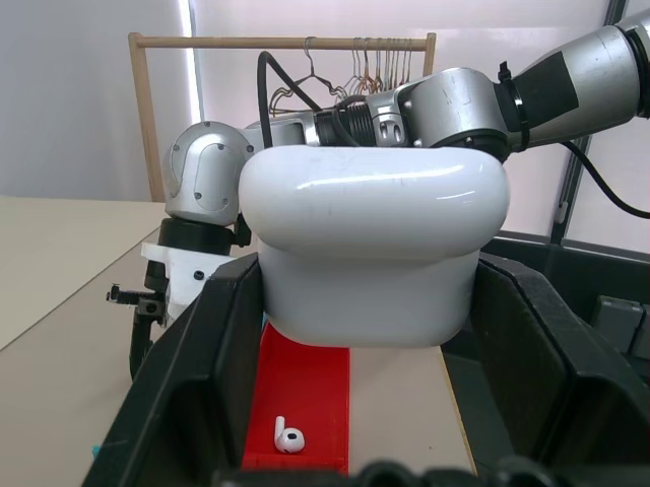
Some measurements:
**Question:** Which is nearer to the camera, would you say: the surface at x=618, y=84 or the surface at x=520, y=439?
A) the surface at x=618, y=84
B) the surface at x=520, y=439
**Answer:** B)

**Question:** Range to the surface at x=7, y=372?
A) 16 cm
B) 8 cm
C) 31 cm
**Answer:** C)

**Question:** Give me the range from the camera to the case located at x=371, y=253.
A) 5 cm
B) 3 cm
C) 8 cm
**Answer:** C)

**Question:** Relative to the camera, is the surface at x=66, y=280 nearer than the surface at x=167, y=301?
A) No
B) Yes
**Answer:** A)

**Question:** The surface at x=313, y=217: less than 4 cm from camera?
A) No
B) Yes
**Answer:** A)

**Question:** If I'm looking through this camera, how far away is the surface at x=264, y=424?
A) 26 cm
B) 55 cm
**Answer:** A)

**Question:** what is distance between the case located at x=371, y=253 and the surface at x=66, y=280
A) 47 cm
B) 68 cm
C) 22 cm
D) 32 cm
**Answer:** A)

